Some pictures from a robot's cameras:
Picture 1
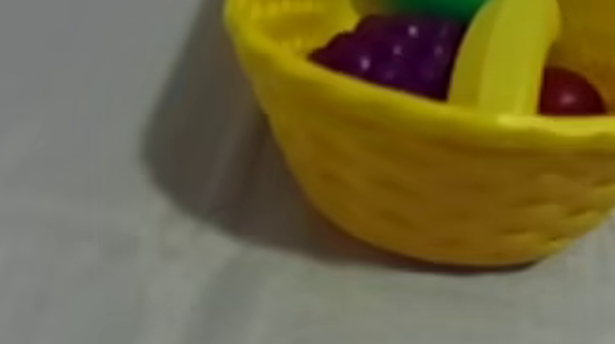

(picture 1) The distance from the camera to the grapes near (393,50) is 321 millimetres.
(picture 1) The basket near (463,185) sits 241 millimetres from the camera.
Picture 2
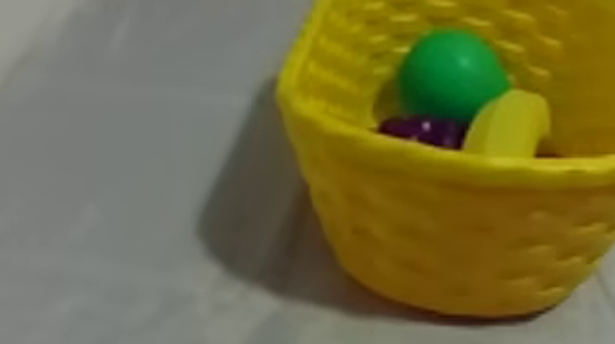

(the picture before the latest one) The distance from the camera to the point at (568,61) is 357 millimetres.
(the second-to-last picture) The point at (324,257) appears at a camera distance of 310 millimetres.
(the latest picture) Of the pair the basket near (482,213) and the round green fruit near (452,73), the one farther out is the round green fruit.
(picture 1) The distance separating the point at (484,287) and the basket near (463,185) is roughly 78 millimetres.
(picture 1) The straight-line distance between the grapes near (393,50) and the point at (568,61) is 101 millimetres.
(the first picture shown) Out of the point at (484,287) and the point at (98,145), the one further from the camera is the point at (98,145).
